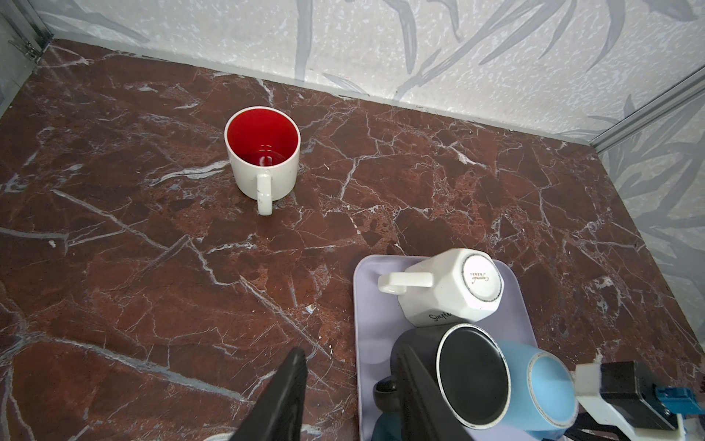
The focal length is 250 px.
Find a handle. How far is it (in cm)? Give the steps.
Pixel: (393, 282)
Edges: (377, 283), (433, 283)
Size in the image = 433 - 377 = 56 px
Actual size ≈ 6.8 cm
Distance from the camera = focal length · actual size / size in the image = 250 · 6.8 / 56 = 30.4 cm
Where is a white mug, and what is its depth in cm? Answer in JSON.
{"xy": [449, 288], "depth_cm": 25.1}
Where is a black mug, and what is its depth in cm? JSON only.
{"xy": [459, 352], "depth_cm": 23.2}
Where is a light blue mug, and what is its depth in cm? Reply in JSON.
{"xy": [542, 412], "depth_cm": 23.0}
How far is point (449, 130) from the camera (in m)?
0.514
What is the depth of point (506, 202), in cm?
47.6
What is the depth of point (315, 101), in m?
0.444
